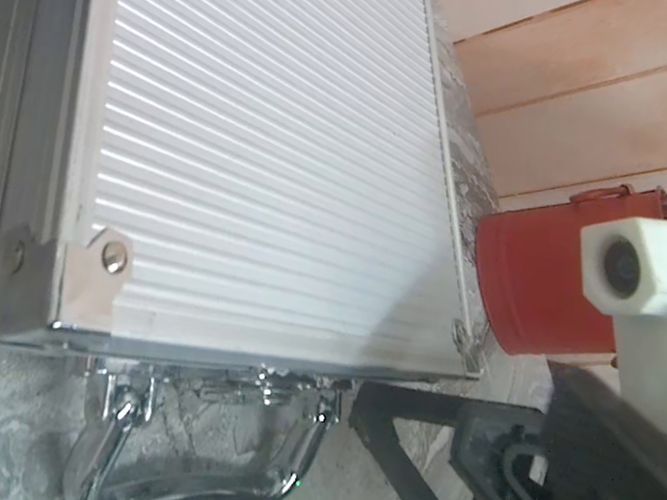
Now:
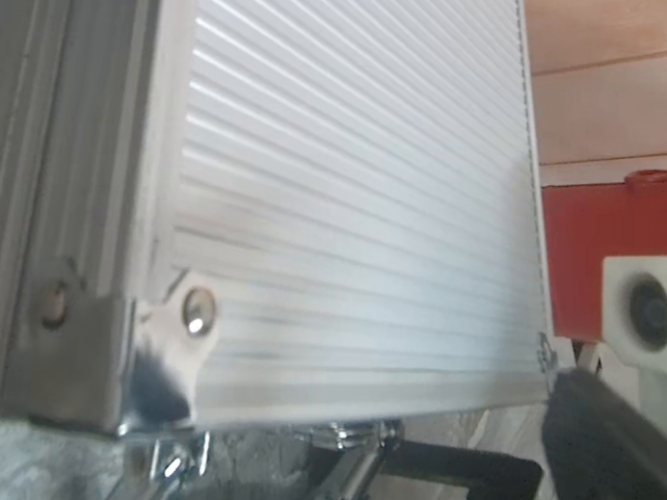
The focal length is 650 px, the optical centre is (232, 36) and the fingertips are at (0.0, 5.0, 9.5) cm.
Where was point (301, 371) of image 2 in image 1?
[209, 312]
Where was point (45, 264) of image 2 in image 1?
[10, 232]
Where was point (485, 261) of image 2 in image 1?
[392, 251]
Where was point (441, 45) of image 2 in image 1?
[343, 76]
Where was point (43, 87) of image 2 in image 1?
[8, 113]
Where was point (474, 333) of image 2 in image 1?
[373, 308]
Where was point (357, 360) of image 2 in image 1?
[261, 313]
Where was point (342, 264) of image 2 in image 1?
[247, 240]
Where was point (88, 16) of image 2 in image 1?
[37, 61]
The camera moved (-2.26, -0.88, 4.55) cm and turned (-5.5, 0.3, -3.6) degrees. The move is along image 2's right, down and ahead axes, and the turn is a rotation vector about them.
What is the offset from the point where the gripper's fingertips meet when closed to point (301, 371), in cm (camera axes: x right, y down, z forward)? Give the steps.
In image 1: (209, 312)
Lens distortion: small
With the camera's turn undone = (209, 312) rotated by (5.5, -0.3, 3.6) degrees = (192, 239)
Shift in y = 239 - 371 = -132 px
Pixels from centre = 239 - 36 = 203 px
Depth = (focal length × move down - pixels from centre × move ahead) / shift = (650 × (-0.88) - 203 × 4.55) / (-132) = (-572 - 923.65) / (-132) = -1495.65 / (-132) = 11.3 cm
Right of the camera ≈ 1.2 cm
Down from the camera ≈ 5.5 cm
Offset = (right, down, depth) - fingertips = (1.2, 5.5, 11.3) - (0.0, 5.0, 9.5) = (1.2, 0.5, 1.8) cm
Would closing now pinch that exact spot? maybe
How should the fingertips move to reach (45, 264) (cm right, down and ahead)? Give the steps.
In image 1: (10, 232)
Lens distortion: small
With the camera's turn undone = (10, 232) rotated by (5.5, -0.3, 3.6) degrees = (2, 152)
Shift in y = 152 - 264 = -112 px
Pixels from centre = 152 - 36 = 116 px
Depth = (focal length × move down - pixels from centre × move ahead) / shift = (650 × (-0.88) - 116 × 4.55) / (-112) = (-572 - 527.8) / (-112) = -1099.8 / (-112) = 9.8 cm
Right of the camera ≈ -2.8 cm
Down from the camera ≈ 3.2 cm
Offset = (right, down, depth) - fingertips = (-2.8, 3.2, 9.8) - (0.0, 5.0, 9.5) = (-2.8, -1.8, 0.3) cm
Would closing now pinch that exact spot? maybe
